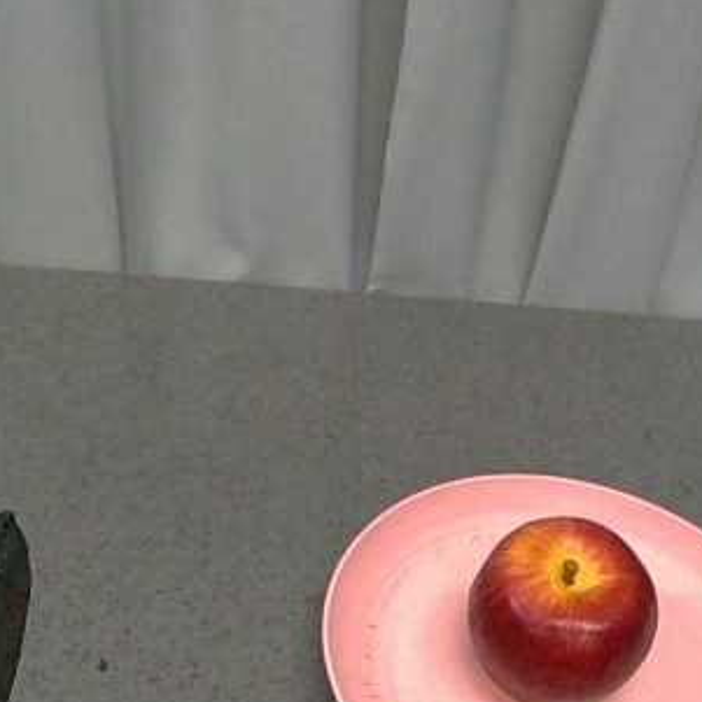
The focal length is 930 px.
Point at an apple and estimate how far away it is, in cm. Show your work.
Pixel: (560, 595)
Endpoints: (492, 681), (629, 544)
Span in the image = sqrt((629 - 492)^2 + (681 - 544)^2) = 194 px
Actual span: about 8.3 cm
Depth = focal length * actual span / span in the image = 930 * 8.3 / 194 = 39.8 cm
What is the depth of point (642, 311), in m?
0.75
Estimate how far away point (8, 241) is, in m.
0.75
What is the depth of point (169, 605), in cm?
46.0
